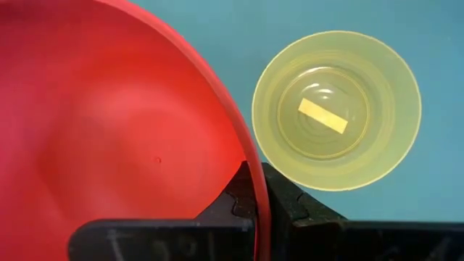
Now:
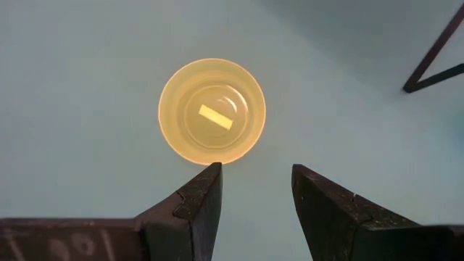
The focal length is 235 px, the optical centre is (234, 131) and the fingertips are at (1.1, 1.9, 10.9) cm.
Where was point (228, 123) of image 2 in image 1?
[341, 125]
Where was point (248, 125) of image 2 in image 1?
[371, 128]
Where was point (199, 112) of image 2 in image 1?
[298, 108]
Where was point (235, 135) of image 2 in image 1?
[349, 142]
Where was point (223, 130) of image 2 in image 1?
[333, 135]
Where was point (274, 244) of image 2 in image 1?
out of view
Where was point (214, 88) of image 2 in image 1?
[318, 74]
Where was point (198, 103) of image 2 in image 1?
[296, 96]
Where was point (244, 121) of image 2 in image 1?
[365, 121]
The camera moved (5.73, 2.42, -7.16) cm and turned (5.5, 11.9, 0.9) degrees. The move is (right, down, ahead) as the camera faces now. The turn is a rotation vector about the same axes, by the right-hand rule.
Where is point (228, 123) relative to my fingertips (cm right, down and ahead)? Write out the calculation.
Same point in image 1: (341, 125)
Lens distortion: small
Corrected for the turn = (341, 125) rotated by (-5.5, -11.9, -0.9) degrees = (287, 146)
Shift in x = 287 - 228 = 59 px
Pixels from centre = 287 - 234 = 53 px
Depth = (focal length * move right - pixels from centre * move ahead) / shift = (235 * 5.73 - 53 * (-7.16)) / 59 = (1346.55 - (-379.48)) / 59 = 1726.03 / 59 = 29.3 cm
Right of the camera = (x - centre x) * depth / focal length = (228 - 234) * 29.3 / 235 = -0.7 cm
Down from the camera = (y - centre y) * depth / focal length = (123 - 131) * 29.3 / 235 = -1.0 cm
From the fingertips = (right, down, depth) - fingertips = (-0.7, -1.0, 29.3) - (1.1, 1.9, 10.9) = (-1.8, -2.9, 18.4) cm
Between the fingers? no
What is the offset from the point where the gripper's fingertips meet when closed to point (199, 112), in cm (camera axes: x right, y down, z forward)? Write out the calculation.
Same point in image 1: (298, 108)
Lens distortion: small
Corrected for the turn = (298, 108) rotated by (-5.5, -11.9, -0.9) degrees = (247, 131)
Shift in x = 247 - 199 = 48 px
Pixels from centre = 247 - 234 = 13 px
Depth = (focal length * move right - pixels from centre * move ahead) / shift = (235 * 5.73 - 13 * (-7.16)) / 48 = (1346.55 - (-93.08)) / 48 = 1439.63 / 48 = 30.0 cm
Right of the camera ≈ -4.6 cm
Down from the camera ≈ -2.6 cm
From the fingertips = (right, down, depth) - fingertips = (-4.6, -2.6, 30.0) - (1.1, 1.9, 10.9) = (-5.7, -4.5, 19.1) cm
Between the fingers? no
